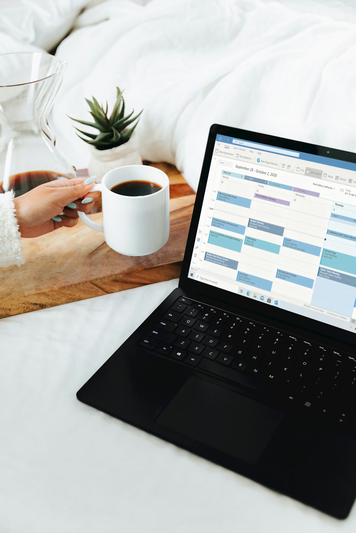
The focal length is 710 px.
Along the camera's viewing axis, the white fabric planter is thirty-nine inches out.
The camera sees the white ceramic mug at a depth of thirty-three inches.
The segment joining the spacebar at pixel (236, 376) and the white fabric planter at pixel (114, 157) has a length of fifteen inches.
